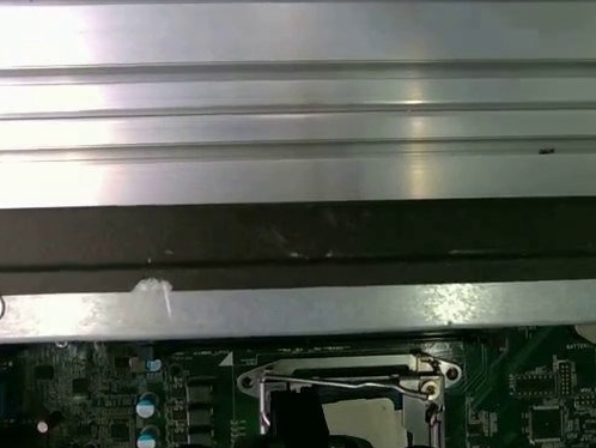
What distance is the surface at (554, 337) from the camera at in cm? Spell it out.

Twenty-three centimetres

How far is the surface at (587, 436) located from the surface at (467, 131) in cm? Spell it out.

Sixteen centimetres

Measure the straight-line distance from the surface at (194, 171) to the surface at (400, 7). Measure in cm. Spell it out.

Thirteen centimetres

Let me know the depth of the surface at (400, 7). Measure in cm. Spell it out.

Twenty-five centimetres

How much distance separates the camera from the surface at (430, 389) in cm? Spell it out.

Twenty-two centimetres

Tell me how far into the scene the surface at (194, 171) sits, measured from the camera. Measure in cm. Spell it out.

Twenty-four centimetres

